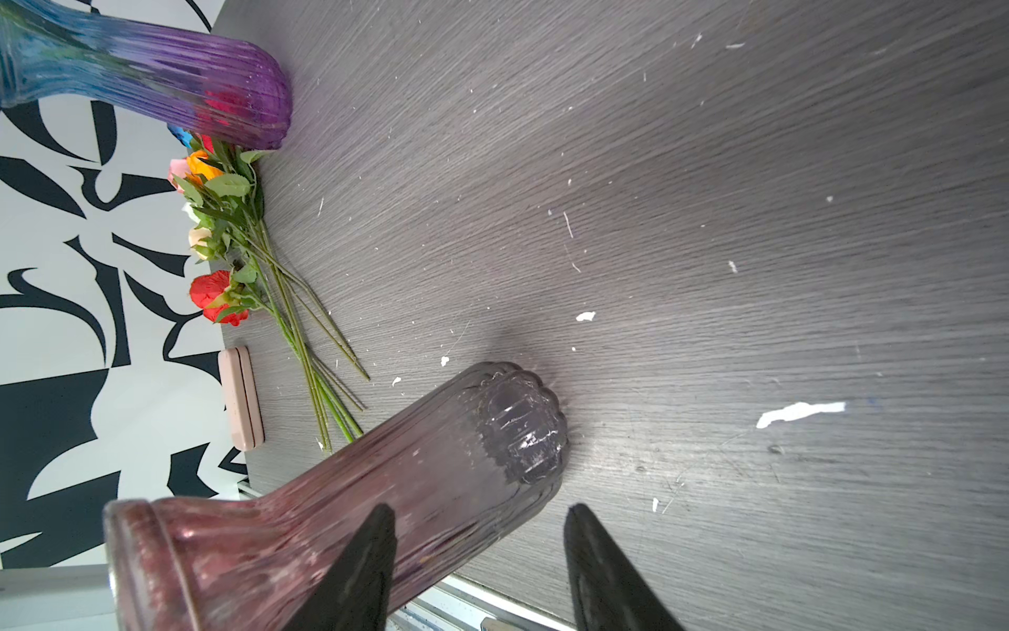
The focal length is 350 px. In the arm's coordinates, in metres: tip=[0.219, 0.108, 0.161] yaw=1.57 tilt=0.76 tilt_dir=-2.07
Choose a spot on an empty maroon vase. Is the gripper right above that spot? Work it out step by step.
Empty maroon vase: pixel (382, 474)
Going straight down, the gripper lands at: (655, 385)
Gap right in the image ≈ -0.090 m
Gap up in the image ≈ -0.031 m
Image right, in the arm's axes = (cos(yaw), sin(yaw)) = (cos(1.57), sin(1.57)) = (0.001, 1.000)
Image up, in the arm's axes = (-sin(yaw), cos(yaw)) = (-1.000, 0.001)
Move = gap right * image right + gap up * image up = -0.090 * (0.001, 1.000) + (-0.031) * (-1.000, 0.001) = (0.031, -0.090) m
New position = tip + move = (0.219, 0.108) + (0.031, -0.090) = (0.250, 0.018) m
Distance to move = sqrt(0.031^2 + (-0.090)^2) = 0.095 m
Lined up (within 0.02 m)? 0.095 >= 0.02, so no
